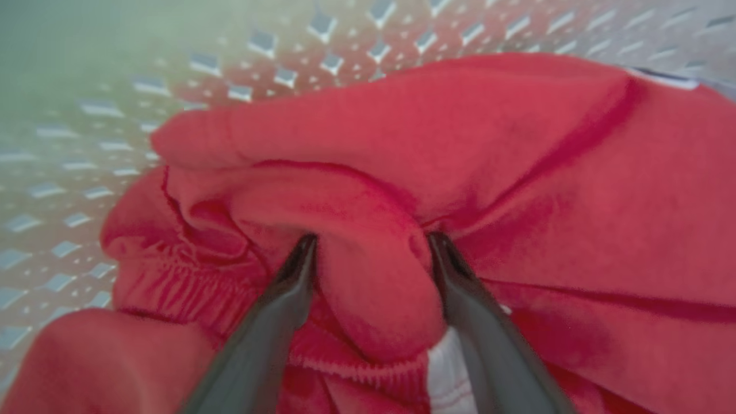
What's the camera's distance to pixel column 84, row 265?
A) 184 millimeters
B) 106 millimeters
B) 106 millimeters
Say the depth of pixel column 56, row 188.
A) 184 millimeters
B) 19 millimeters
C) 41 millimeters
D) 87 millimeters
D) 87 millimeters
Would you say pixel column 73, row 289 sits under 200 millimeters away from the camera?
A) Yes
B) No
A) Yes
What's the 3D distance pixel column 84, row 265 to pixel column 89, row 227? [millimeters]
16 millimeters
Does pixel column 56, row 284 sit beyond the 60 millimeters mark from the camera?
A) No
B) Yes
B) Yes
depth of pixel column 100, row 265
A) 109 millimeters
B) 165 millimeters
A) 109 millimeters
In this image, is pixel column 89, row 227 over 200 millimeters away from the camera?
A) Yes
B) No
B) No
